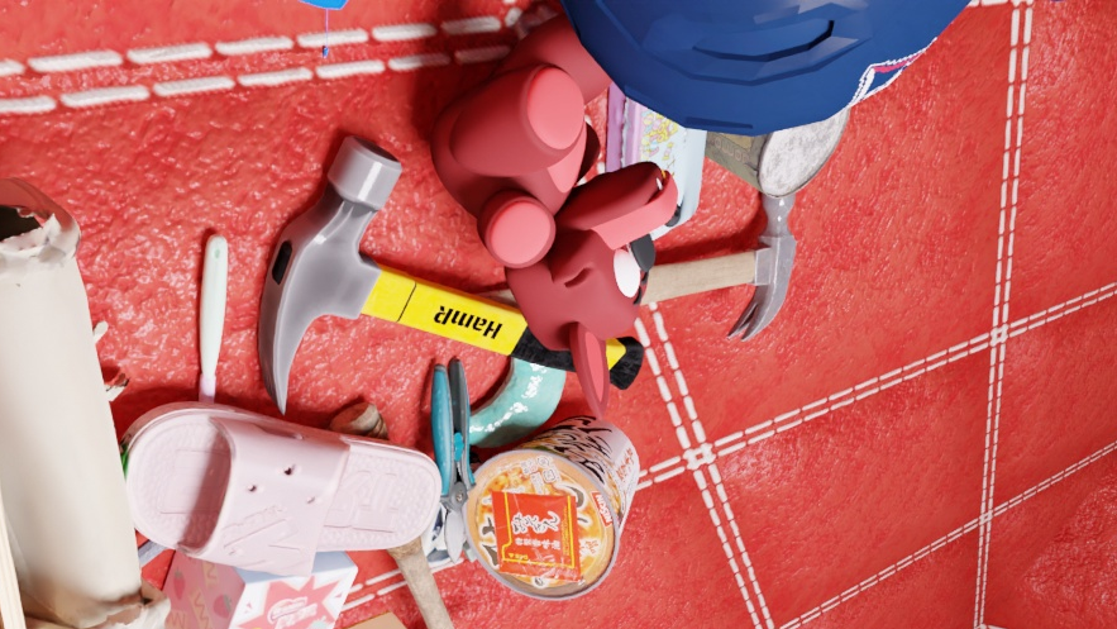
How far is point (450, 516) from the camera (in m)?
0.90
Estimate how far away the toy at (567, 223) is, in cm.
68.4
